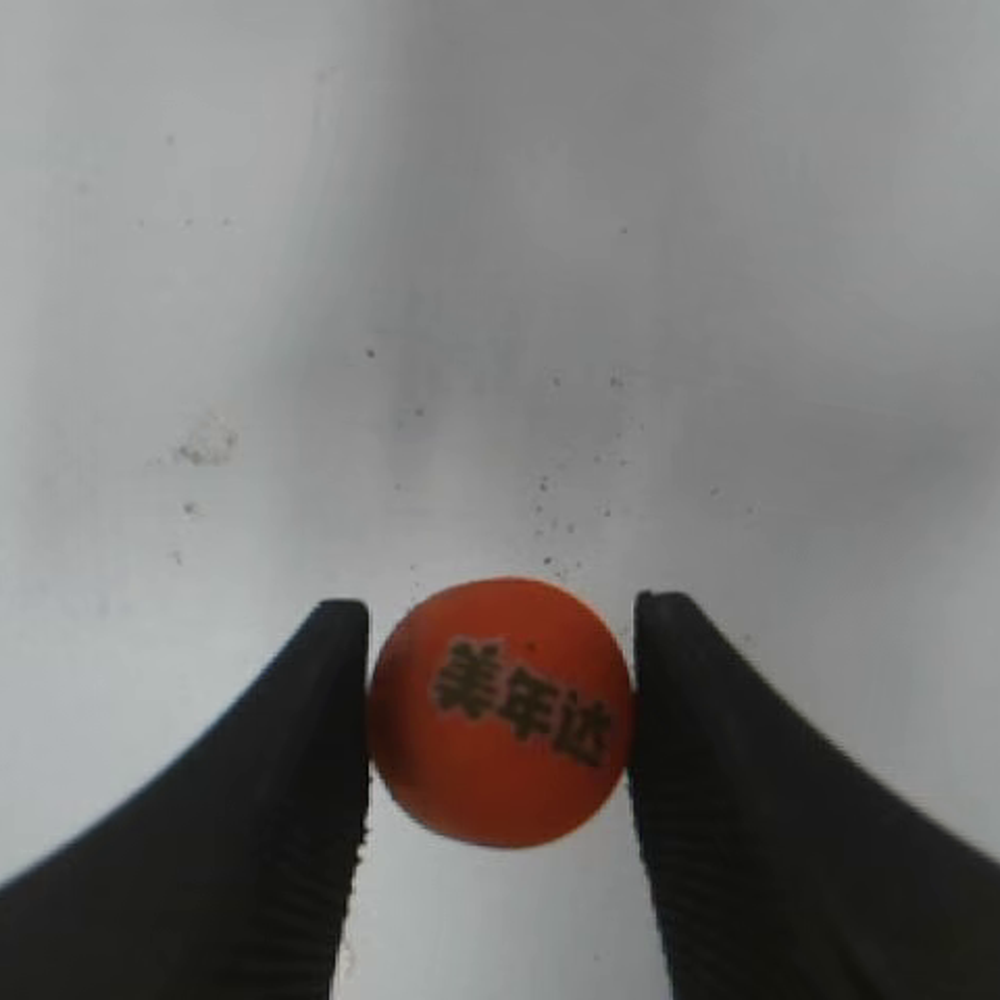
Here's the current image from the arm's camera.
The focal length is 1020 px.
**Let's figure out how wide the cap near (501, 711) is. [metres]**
The cap near (501, 711): about 0.028 metres.

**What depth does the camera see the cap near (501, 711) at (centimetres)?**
Depth: 10.4 centimetres.

